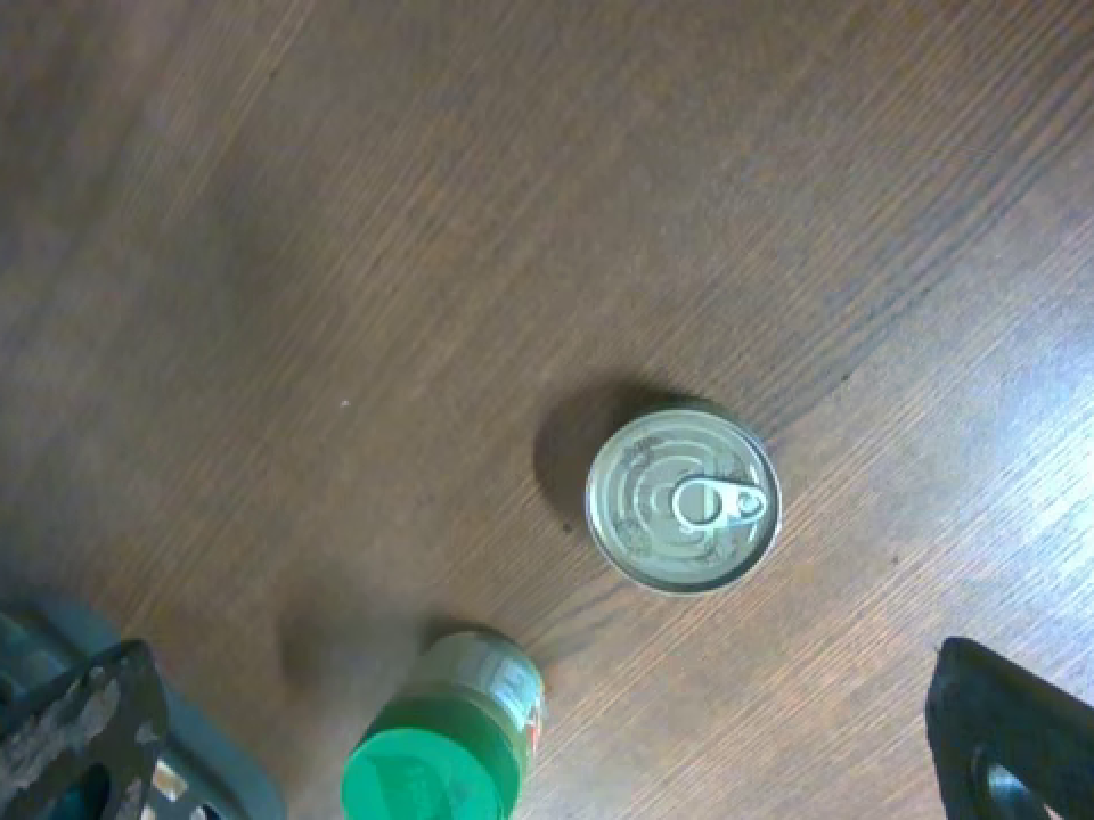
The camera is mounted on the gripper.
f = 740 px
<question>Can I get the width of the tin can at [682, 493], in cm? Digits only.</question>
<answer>7.5</answer>
